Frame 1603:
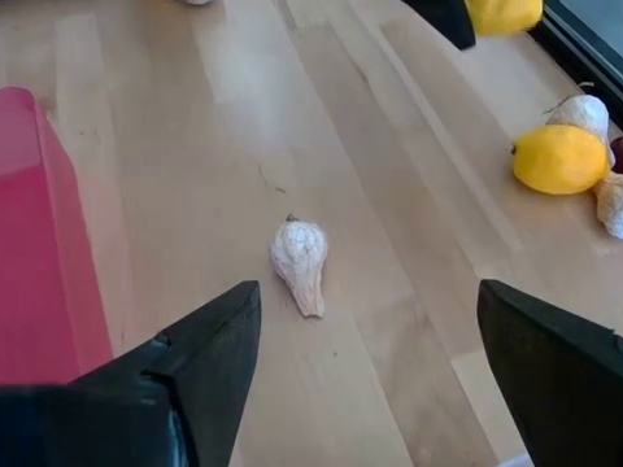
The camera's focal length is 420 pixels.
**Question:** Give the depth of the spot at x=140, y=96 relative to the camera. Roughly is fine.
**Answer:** The camera sees the spot at x=140, y=96 at a depth of 41 centimeters.

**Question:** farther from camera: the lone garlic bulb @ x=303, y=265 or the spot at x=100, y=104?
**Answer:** Comparing the spot at x=100, y=104 and the lone garlic bulb @ x=303, y=265, the more distant object is the spot at x=100, y=104.

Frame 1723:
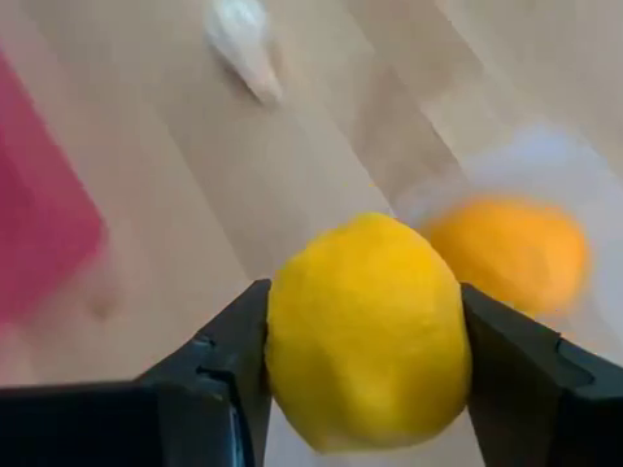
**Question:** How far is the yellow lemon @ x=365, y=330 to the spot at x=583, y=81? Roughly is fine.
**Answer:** The 3D distance between the yellow lemon @ x=365, y=330 and the spot at x=583, y=81 comes to 25 centimeters.

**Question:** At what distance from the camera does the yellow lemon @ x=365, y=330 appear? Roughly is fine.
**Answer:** From where the picture was taken, the yellow lemon @ x=365, y=330 is about 8 centimeters away.

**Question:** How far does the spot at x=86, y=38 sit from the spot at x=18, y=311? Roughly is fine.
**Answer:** The direct distance between the spot at x=18, y=311 and the spot at x=86, y=38 works out to 19 centimeters.

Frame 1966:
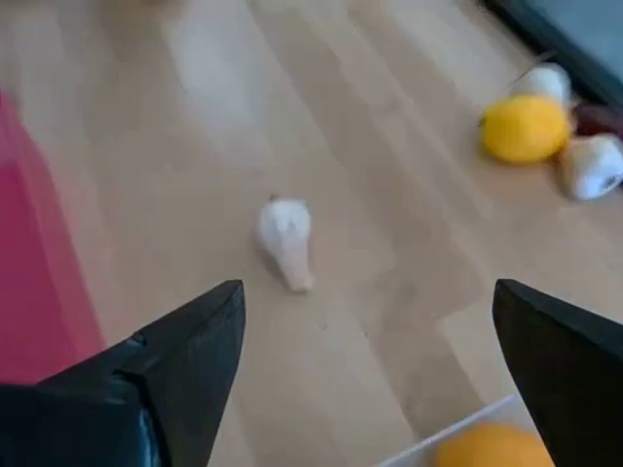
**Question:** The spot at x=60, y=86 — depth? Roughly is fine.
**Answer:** The spot at x=60, y=86 lies at roughly 40 centimeters from the camera.

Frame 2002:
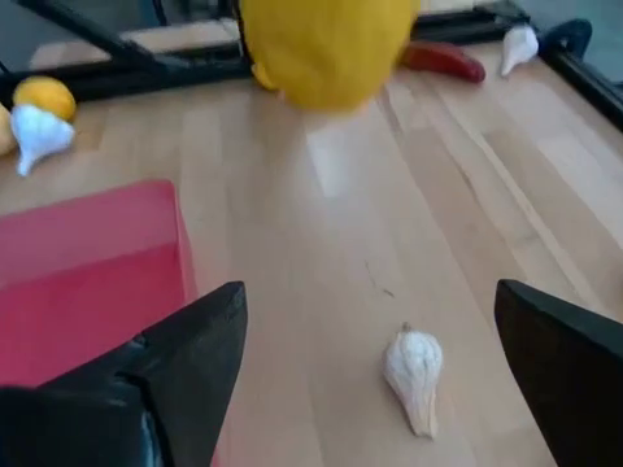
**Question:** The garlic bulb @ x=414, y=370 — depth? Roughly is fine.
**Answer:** From where the picture was taken, the garlic bulb @ x=414, y=370 is about 26 centimeters away.

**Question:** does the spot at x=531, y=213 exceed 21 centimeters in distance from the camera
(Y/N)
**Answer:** Y.

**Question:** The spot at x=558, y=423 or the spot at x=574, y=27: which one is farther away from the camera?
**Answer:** Of the spot at x=558, y=423 and the spot at x=574, y=27, the more remote from the camera is the spot at x=574, y=27.

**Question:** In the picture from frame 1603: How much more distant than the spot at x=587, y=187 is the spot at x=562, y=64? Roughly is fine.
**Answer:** Seen from the camera, the spot at x=562, y=64 lies further off than the spot at x=587, y=187 by about 9 centimeters.

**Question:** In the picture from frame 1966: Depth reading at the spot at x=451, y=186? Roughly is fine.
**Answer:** The distance between the camera and the spot at x=451, y=186 comes out to 34 centimeters.

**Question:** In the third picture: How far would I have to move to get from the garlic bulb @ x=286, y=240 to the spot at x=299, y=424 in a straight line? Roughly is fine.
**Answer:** The estimated distance from the spot at x=299, y=424 to the garlic bulb @ x=286, y=240 is 11 centimeters.

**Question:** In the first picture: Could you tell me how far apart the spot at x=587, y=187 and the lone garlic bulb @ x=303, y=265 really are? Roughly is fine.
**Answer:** Straight-line distance, the spot at x=587, y=187 to the lone garlic bulb @ x=303, y=265: 22 centimeters.

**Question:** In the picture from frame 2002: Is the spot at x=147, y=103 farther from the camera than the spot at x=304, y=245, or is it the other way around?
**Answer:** Between the spot at x=147, y=103 and the spot at x=304, y=245, the object deeper in the scene is the spot at x=147, y=103.

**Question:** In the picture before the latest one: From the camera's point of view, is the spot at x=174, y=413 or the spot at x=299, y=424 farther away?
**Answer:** Of the two, the spot at x=299, y=424 and the spot at x=174, y=413, the farther is the spot at x=299, y=424.

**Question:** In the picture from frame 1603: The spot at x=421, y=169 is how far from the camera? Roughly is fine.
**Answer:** The distance between the lens and the spot at x=421, y=169 is 35 centimeters.

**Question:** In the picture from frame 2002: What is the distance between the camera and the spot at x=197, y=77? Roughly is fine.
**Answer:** The distance from the camera to the spot at x=197, y=77 is 57 centimeters.

